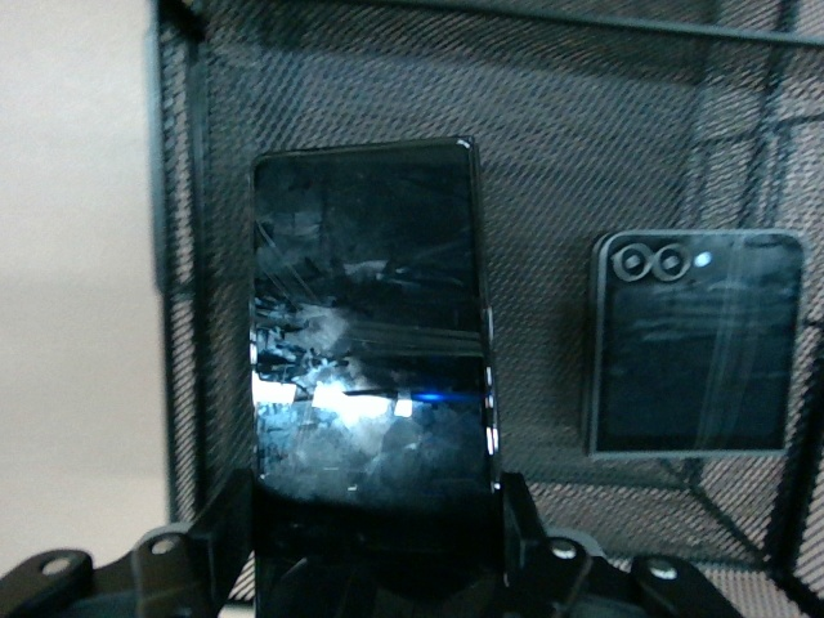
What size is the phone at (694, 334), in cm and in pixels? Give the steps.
True size ≈ 8.1 cm
Edges: (694, 231), (694, 456)
Apparent size = 456 − 231 = 225 px
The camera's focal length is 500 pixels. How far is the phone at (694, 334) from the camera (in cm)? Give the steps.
Depth = focal length × true size / apparent size = 500 × 8.1 / 225 = 18.0 cm
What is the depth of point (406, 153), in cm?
14.6
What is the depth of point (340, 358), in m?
0.15
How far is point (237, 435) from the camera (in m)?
0.21
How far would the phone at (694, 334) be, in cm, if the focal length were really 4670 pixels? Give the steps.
Depth = focal length × true size / apparent size = 4670 × 8.1 / 225 = 168.1 cm
